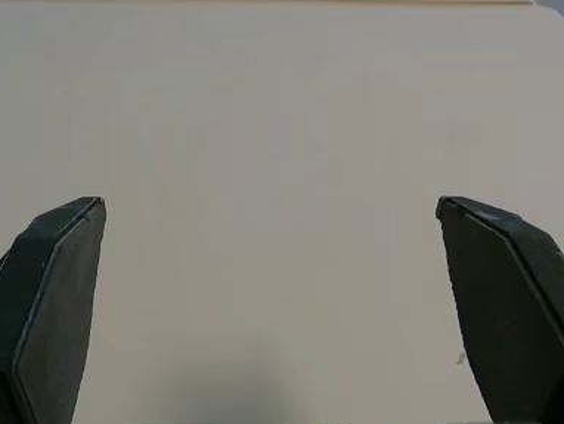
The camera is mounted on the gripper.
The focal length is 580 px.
| Euclidean pixel (93, 417)–pixel (25, 297) (cm) | 8.9 |
| depth to pixel (25, 297) (cm) | 8.5 |
| greater camera distance (pixel (34, 328), pixel (163, 383)) | pixel (163, 383) |
| viewer distance to pixel (329, 393) (cm) | 17.3 |
| depth at pixel (508, 381) (cm) | 10.0 |
